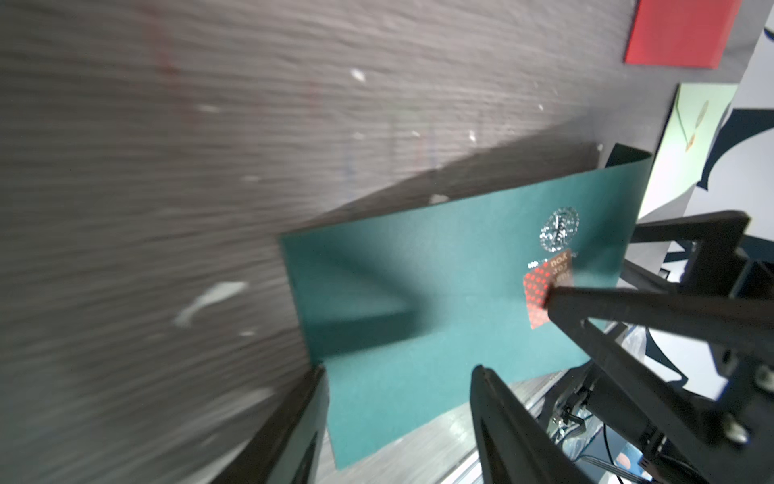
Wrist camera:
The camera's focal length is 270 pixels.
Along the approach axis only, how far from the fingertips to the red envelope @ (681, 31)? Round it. 15 centimetres
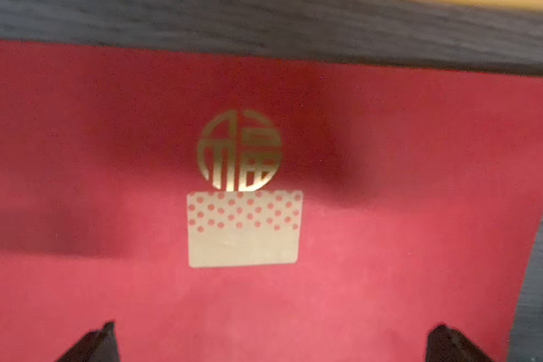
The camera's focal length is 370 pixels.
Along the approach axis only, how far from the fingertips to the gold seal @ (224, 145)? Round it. 3 centimetres
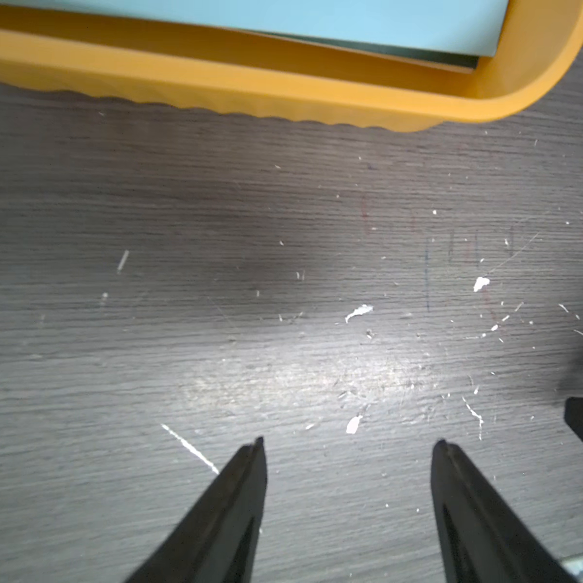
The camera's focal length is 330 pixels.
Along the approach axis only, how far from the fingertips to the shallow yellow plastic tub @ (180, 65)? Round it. 4 centimetres
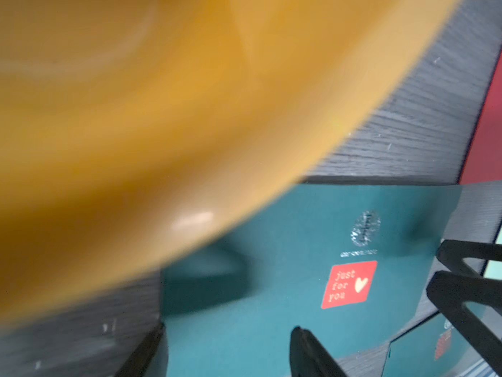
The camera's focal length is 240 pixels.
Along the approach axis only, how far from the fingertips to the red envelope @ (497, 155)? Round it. 12 centimetres
